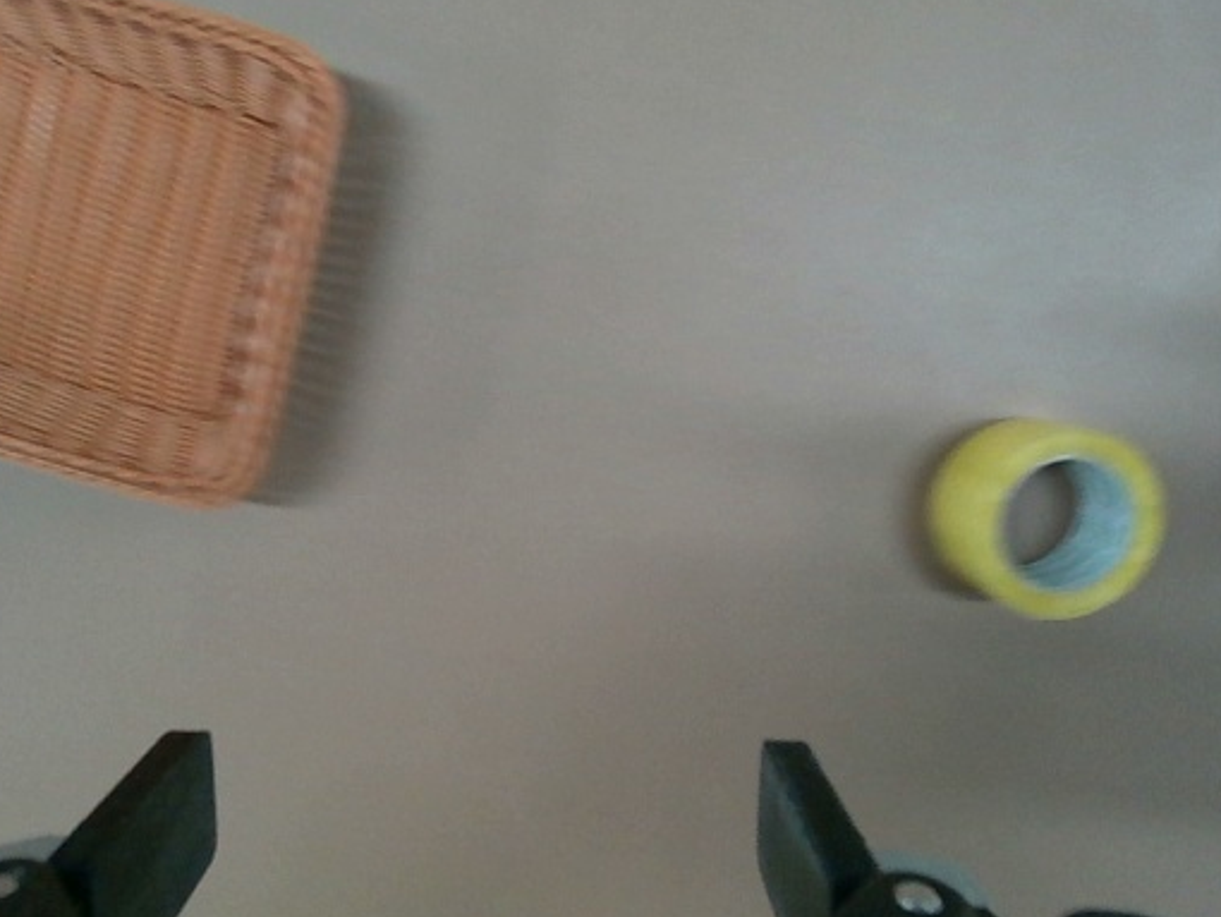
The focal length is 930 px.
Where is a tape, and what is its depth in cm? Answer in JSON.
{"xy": [1109, 547], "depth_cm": 53.0}
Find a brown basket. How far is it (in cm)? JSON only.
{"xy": [51, 183], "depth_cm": 51.1}
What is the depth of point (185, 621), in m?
0.56
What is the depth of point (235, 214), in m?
0.52
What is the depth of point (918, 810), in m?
0.59
